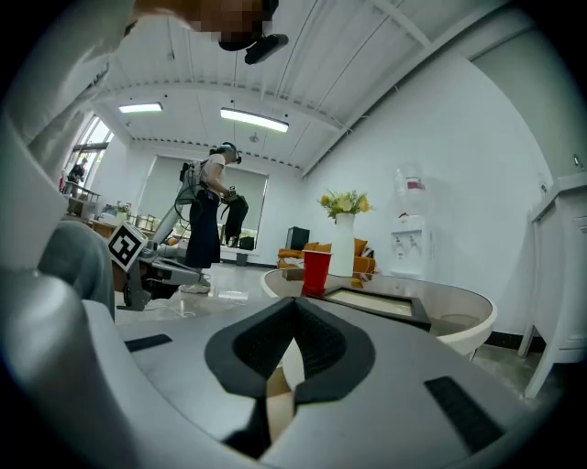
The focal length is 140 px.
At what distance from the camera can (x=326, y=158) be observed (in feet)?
9.620

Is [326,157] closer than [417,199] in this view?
No

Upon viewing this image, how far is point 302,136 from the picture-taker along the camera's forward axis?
2697mm

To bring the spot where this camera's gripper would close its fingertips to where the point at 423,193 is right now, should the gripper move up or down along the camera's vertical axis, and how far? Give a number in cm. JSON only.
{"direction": "up", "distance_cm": 33.1}

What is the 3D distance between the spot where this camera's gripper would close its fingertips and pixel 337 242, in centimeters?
44.3

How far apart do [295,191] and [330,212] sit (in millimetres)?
3541

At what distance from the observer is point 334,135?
2.367 meters

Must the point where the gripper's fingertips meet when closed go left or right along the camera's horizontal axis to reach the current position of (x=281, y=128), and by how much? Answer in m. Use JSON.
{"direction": "left", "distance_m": 0.235}

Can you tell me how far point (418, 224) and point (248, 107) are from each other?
3.064 metres

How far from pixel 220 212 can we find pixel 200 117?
2.304 metres

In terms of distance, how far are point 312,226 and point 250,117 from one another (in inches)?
95.08

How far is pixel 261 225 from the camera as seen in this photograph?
3608 mm

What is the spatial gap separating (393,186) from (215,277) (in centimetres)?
234.8

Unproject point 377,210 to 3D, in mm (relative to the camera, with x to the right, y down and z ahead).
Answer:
(964, -232, 1492)

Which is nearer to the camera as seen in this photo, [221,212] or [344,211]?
[344,211]

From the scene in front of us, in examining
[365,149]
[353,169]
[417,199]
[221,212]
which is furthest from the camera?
[221,212]

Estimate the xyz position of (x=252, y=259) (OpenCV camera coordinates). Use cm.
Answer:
(-107.3, 75.4, 341.1)

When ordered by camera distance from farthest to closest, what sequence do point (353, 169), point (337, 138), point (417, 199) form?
point (337, 138) > point (353, 169) > point (417, 199)

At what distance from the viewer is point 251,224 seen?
3.621 metres

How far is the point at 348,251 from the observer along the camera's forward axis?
495 millimetres

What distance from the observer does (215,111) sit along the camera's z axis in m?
2.041

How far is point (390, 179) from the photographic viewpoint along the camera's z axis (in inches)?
53.15

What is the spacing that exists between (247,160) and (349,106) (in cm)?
280.6

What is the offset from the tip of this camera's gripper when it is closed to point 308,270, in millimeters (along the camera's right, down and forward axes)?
(37, 38, 199)

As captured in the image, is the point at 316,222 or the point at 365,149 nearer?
the point at 365,149

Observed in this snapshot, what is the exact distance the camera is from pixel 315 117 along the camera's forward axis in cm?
196.7

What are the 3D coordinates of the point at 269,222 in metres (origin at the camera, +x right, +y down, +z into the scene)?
(-0.689, -0.210, 3.670)
